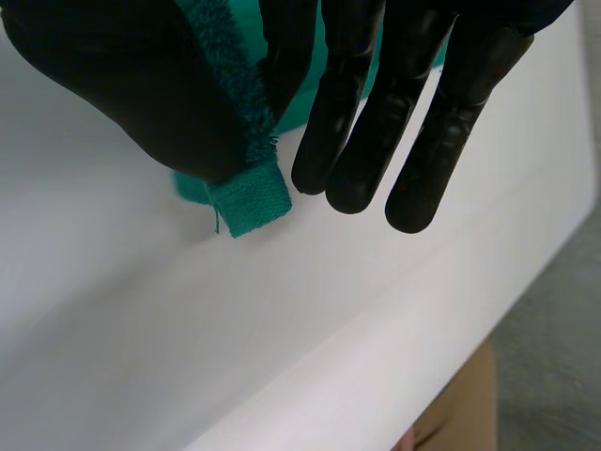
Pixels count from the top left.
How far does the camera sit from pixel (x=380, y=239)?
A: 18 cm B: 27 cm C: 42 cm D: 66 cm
B
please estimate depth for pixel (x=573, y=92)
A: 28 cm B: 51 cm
B
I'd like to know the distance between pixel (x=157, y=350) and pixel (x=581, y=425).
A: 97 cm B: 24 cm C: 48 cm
A
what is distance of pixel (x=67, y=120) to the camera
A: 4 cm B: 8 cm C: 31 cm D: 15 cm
D
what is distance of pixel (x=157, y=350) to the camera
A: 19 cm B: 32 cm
A
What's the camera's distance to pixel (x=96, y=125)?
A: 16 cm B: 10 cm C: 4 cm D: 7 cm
A
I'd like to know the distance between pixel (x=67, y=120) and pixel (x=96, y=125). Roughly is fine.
1 cm
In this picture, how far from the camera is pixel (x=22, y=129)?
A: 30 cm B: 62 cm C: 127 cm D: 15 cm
D
